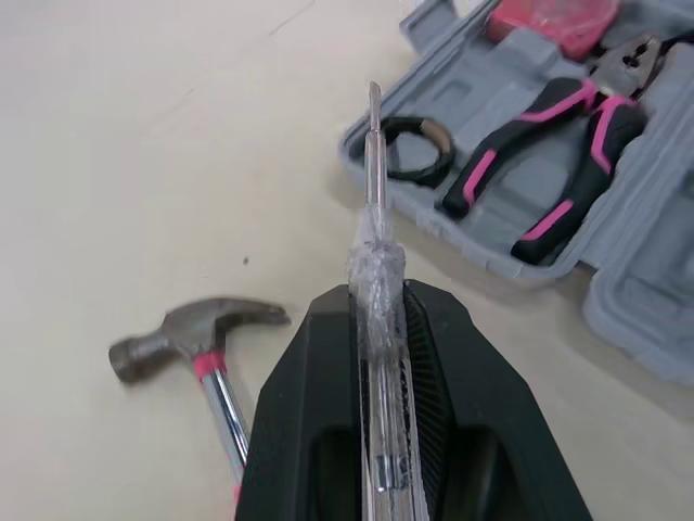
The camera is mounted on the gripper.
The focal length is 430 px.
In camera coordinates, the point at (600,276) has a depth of 159 millimetres.
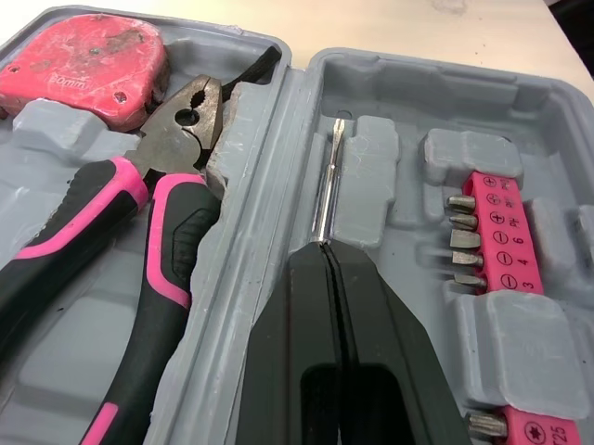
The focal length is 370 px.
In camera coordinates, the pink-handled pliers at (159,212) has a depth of 110 millimetres.
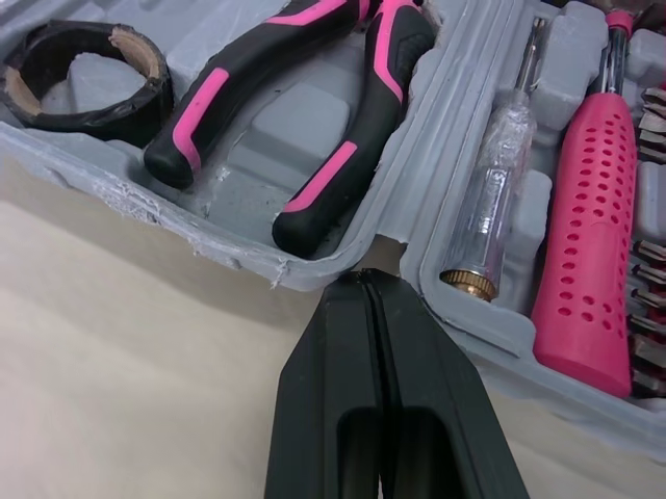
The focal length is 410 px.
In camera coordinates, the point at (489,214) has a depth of 99 millimetres.
